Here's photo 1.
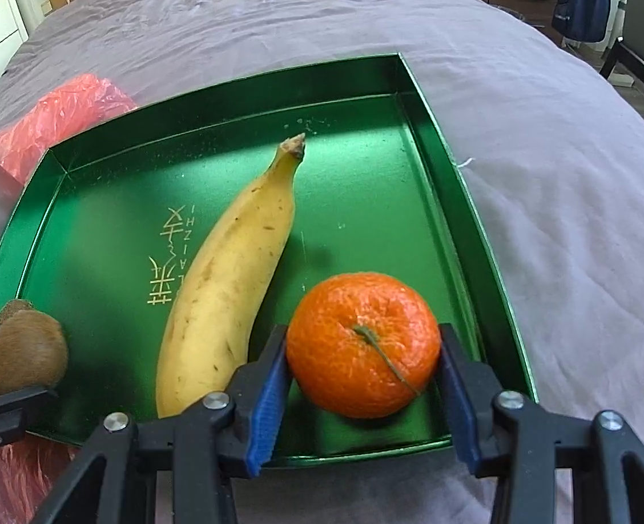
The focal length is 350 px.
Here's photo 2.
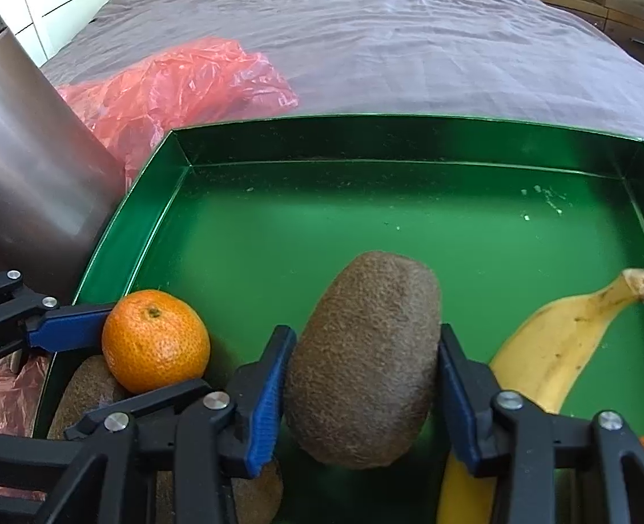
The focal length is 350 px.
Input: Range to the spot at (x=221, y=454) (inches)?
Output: 2.6 inches
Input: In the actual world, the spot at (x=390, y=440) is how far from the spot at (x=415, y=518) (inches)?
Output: 1.8 inches
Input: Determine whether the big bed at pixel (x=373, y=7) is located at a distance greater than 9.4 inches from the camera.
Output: yep
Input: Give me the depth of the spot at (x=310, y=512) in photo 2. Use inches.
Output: 4.0 inches
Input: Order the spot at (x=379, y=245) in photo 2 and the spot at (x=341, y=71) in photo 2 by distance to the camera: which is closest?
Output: the spot at (x=379, y=245) in photo 2
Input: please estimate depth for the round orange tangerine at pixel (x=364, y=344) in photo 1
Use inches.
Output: 3.7 inches
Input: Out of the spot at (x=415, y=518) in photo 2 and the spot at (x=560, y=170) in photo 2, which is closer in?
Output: the spot at (x=415, y=518) in photo 2
